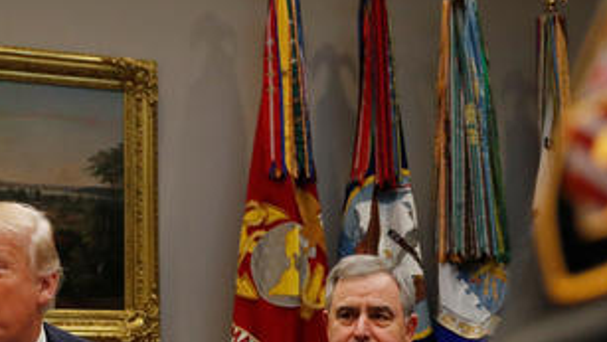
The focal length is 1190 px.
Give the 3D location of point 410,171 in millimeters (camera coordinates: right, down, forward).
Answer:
(572, 1, 6411)

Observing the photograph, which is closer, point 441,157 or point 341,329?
point 341,329

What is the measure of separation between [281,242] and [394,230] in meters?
0.55

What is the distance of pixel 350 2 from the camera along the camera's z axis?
6.43 metres

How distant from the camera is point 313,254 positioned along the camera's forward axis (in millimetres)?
5765

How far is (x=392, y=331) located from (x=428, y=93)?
2.95 metres

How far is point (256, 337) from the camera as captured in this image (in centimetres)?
559

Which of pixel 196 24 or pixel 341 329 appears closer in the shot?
pixel 341 329

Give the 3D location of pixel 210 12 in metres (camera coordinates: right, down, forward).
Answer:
(-0.47, -0.80, 6.12)

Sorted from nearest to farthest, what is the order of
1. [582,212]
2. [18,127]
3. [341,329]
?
[582,212] → [341,329] → [18,127]

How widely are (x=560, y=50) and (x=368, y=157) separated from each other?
1.36 meters

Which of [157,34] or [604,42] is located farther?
[157,34]

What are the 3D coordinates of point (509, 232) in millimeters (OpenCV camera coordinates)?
(1095, 327, 6361)

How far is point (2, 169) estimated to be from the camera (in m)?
5.52

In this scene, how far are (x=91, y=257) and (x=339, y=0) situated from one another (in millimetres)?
1938

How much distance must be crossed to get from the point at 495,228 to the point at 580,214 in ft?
17.9

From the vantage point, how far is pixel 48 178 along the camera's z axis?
5625 millimetres

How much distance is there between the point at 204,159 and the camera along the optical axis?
601cm

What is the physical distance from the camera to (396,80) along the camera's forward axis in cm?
645

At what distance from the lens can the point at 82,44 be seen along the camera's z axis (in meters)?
5.82

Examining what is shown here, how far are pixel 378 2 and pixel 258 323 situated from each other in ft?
5.62

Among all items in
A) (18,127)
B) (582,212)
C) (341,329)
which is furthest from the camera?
(18,127)

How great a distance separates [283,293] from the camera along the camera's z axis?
566cm
